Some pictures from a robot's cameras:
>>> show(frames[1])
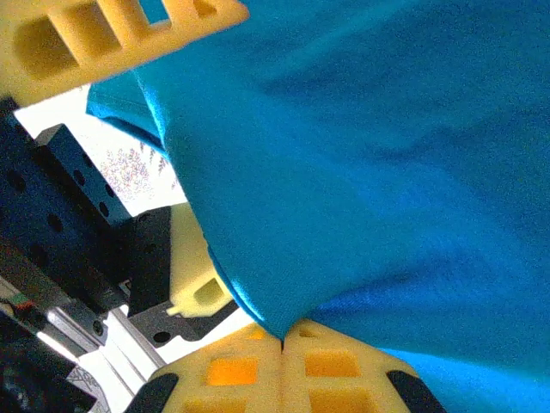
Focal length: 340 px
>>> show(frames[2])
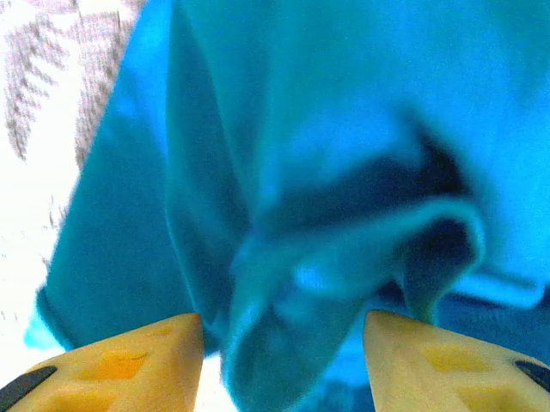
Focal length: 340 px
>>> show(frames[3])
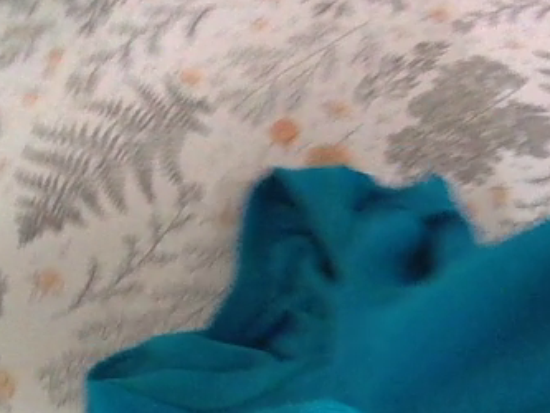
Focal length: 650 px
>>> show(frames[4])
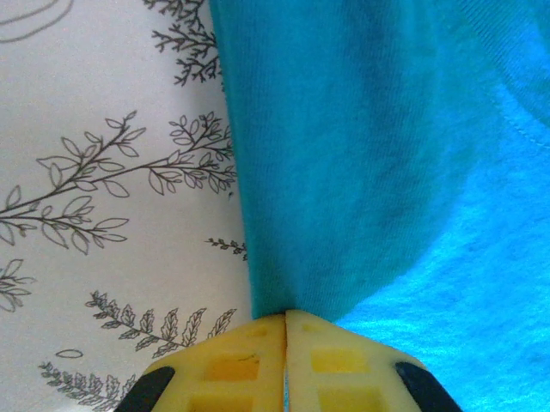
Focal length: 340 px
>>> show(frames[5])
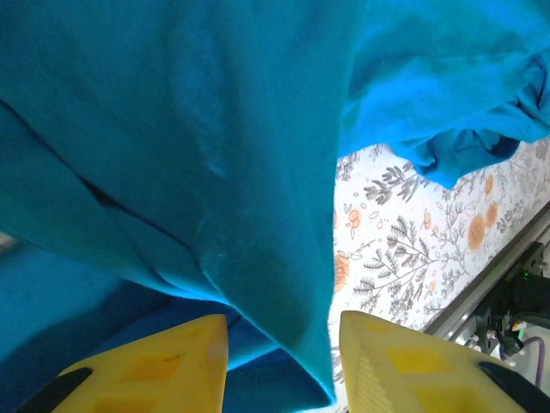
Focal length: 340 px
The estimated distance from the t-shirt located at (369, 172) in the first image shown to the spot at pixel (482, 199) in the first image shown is 4.9 centimeters.
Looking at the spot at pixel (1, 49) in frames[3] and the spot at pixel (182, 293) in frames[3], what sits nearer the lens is the spot at pixel (182, 293) in frames[3].
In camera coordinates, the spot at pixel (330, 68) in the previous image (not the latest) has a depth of 7.0 centimeters.
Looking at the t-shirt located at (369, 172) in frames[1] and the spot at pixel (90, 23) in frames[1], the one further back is the t-shirt located at (369, 172) in frames[1].
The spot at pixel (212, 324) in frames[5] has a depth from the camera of 8.3 centimeters.
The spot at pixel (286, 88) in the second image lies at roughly 10.4 centimeters from the camera.
